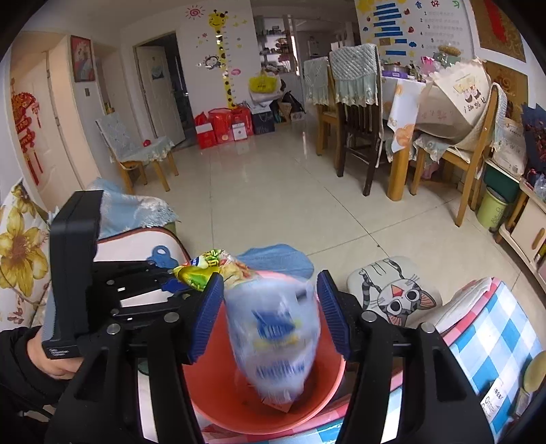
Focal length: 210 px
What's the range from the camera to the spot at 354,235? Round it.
Looks like 1.02 m.

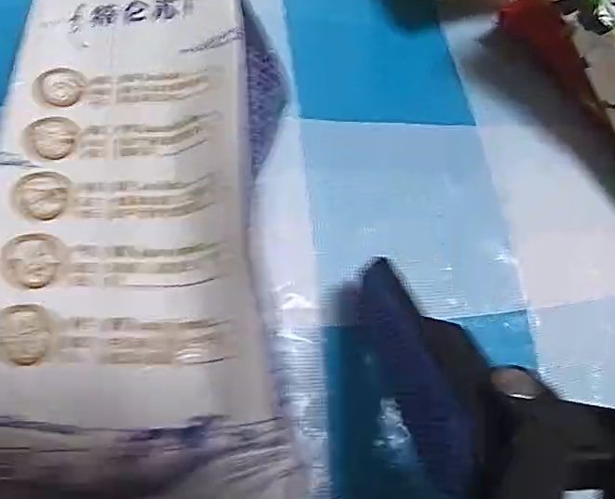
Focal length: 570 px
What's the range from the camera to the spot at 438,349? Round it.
Looks like 0.09 m.

